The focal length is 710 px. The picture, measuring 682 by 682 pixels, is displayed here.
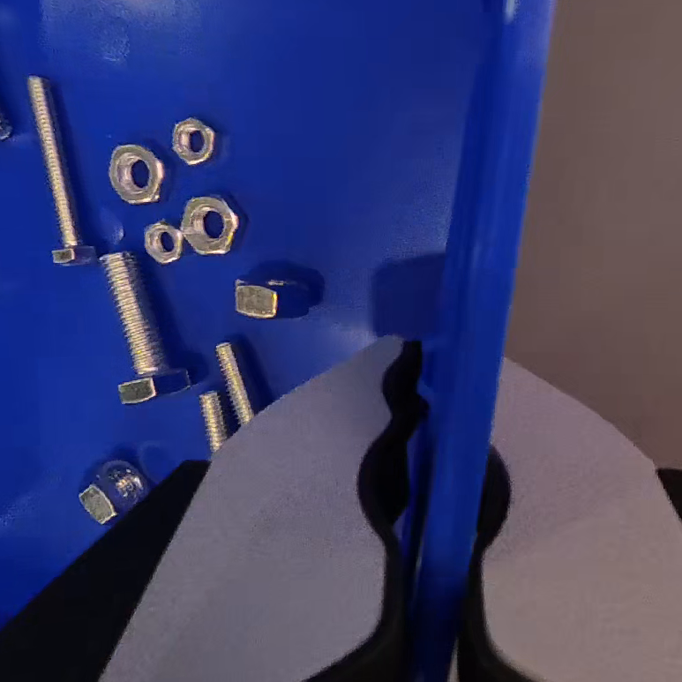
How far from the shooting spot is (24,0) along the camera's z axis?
0.617 ft

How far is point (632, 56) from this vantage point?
215 mm

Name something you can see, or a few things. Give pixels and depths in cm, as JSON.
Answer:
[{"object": "blue bin", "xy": [508, 107], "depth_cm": 7.4}, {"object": "shorter thick bolt", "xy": [137, 332], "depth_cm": 18.7}]

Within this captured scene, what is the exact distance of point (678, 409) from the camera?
213 mm

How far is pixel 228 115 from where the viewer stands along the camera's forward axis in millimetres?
179

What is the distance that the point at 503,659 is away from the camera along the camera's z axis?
6.5 cm

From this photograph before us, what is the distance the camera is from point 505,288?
7.9cm

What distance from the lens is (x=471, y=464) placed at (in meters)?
0.08

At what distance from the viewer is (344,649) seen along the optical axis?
68 mm
